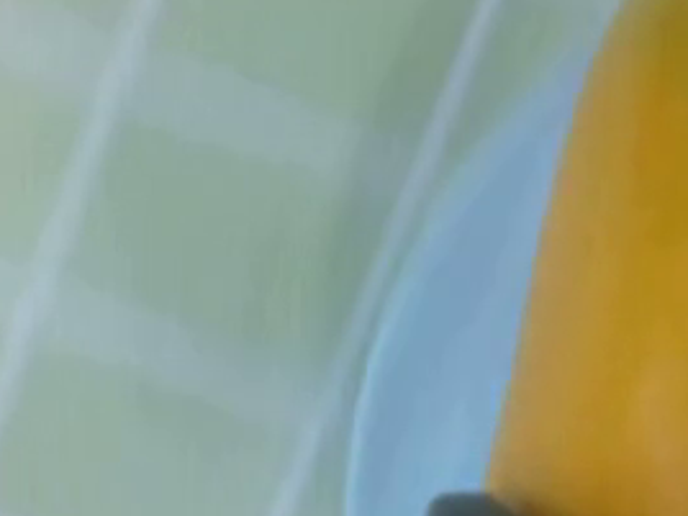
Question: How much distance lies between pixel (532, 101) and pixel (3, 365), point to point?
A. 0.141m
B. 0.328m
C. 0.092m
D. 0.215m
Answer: C. 0.092m

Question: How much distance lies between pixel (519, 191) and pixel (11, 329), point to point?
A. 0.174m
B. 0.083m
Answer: B. 0.083m

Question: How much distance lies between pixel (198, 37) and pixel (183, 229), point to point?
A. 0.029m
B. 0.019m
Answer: A. 0.029m

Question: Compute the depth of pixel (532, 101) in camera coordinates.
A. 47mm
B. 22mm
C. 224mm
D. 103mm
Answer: C. 224mm

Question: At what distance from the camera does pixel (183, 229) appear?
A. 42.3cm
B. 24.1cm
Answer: B. 24.1cm

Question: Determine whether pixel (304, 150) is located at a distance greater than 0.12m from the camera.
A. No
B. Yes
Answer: B. Yes

